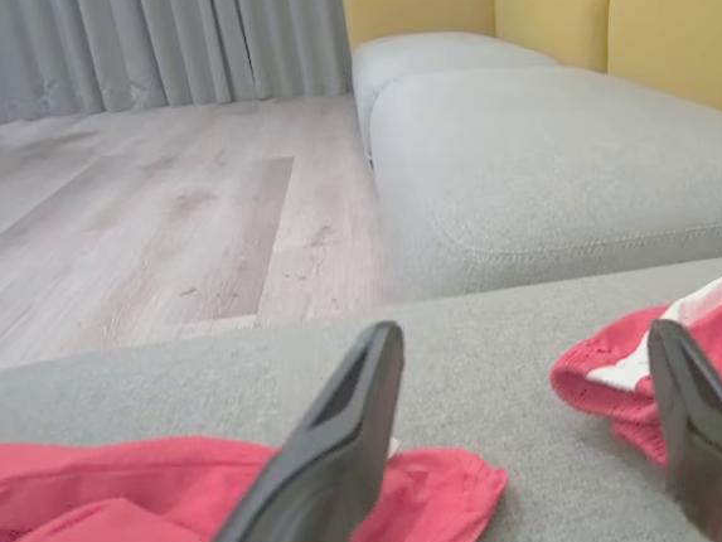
The spot at 144,178 is further than the spot at 479,63 by how much (m)? A rough figure will do. Answer in a sentence.
The depth of the spot at 144,178 exceeds that of the spot at 479,63 by 0.7 m.
Depth ordering question: the spot at 59,46 in front of the spot at 25,167 relative to the camera?
no
Estimate the camera's range to the spot at 488,252. (in m) A rough figure will do. Answer in a sentence.
Seen from the camera, the spot at 488,252 lies at a depth of 0.6 m.
How far is it from the spot at 25,167 over to the spot at 542,74 (m)? A rough figure will do. Answer in a sentence.
Taking depth into account, the spot at 25,167 and the spot at 542,74 are 2.1 m apart.
Which of these two is further from the camera: the spot at 161,169, the spot at 542,74? Answer in a sentence.
Of the spot at 161,169 and the spot at 542,74, the more distant from the viewpoint is the spot at 161,169.
For the log: distance between the spot at 488,252 and the spot at 161,169 (m)? A rough figure will do. Answer in a sentence.
The real-world distance between the spot at 488,252 and the spot at 161,169 is approximately 2.0 m.
